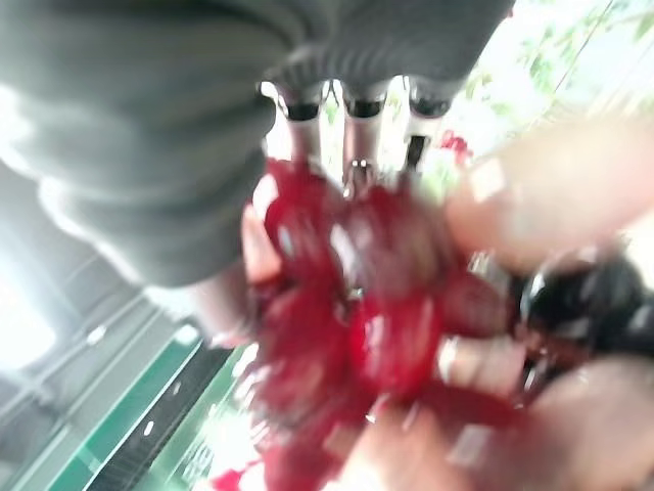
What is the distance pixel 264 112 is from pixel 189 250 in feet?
0.149

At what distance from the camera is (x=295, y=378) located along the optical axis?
0.139 m

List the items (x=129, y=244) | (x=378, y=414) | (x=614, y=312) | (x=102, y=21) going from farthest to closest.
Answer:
(x=614, y=312) > (x=378, y=414) > (x=129, y=244) > (x=102, y=21)

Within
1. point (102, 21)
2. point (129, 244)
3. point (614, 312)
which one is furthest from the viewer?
point (614, 312)

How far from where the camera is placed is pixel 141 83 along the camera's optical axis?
0.060 m

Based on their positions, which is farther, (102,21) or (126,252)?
(126,252)

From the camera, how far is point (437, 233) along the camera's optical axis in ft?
0.467

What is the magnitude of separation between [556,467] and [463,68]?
5.76 inches

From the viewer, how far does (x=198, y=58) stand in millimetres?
63

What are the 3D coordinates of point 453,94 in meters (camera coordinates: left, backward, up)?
(-0.057, -0.132, 0.067)

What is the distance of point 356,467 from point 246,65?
0.125m

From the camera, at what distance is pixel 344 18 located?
0.089 meters

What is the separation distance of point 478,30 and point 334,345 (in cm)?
12.4

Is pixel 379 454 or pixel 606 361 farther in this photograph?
pixel 606 361

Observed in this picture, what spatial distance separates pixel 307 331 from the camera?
144mm

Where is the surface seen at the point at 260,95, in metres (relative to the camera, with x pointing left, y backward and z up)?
(0.014, -0.084, 0.043)

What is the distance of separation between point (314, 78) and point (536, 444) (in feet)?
0.525

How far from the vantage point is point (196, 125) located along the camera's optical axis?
0.232 feet

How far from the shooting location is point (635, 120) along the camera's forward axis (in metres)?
0.112

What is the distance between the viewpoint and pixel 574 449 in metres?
0.117

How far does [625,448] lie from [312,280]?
0.429 ft

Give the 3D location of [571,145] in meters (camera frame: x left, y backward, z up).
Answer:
(-0.096, -0.121, 0.043)

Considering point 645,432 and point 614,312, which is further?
point 614,312
